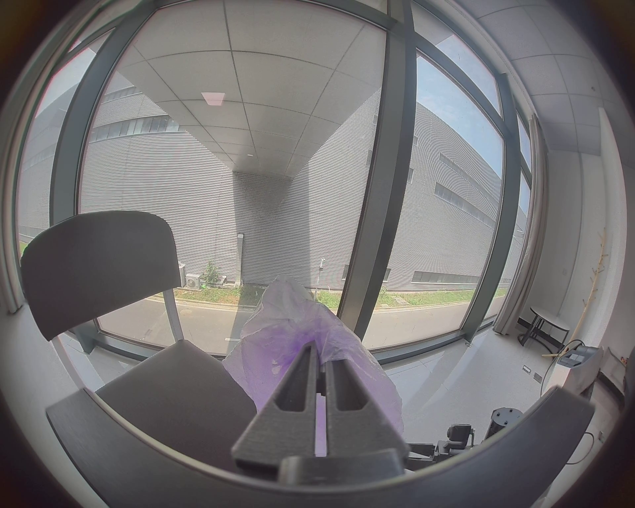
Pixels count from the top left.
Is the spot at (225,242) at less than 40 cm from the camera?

No

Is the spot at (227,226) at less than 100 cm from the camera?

Yes

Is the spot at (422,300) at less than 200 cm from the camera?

Yes

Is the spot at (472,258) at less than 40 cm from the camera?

No

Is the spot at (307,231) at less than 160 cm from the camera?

Yes

